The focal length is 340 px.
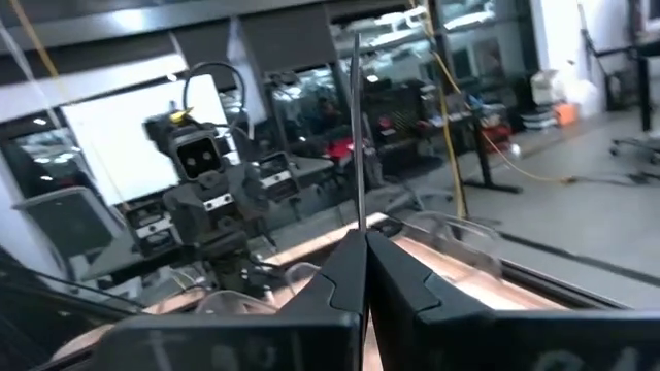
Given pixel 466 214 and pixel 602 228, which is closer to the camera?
pixel 602 228

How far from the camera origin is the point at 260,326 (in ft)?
0.113

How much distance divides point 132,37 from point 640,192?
4.271 metres

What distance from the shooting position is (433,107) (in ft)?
8.631

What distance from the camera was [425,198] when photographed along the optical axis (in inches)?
136.28

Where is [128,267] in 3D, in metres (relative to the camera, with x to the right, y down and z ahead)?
(-0.585, 0.232, 0.933)

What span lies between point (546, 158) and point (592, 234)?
74.22 inches

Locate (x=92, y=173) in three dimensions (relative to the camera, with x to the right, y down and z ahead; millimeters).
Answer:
(-2060, -96, 2798)

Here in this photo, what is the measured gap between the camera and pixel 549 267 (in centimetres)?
192.5

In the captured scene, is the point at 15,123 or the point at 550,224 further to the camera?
the point at 15,123

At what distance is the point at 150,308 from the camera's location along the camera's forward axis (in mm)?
726

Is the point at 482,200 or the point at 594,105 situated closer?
the point at 482,200

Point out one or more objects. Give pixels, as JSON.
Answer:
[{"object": "slim handle", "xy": [357, 123]}]

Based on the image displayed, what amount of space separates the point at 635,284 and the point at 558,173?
1820 millimetres

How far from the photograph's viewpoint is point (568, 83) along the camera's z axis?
4.743 metres

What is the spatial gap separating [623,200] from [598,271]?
973 millimetres

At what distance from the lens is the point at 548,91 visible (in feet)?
15.947

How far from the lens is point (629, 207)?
89.65 inches
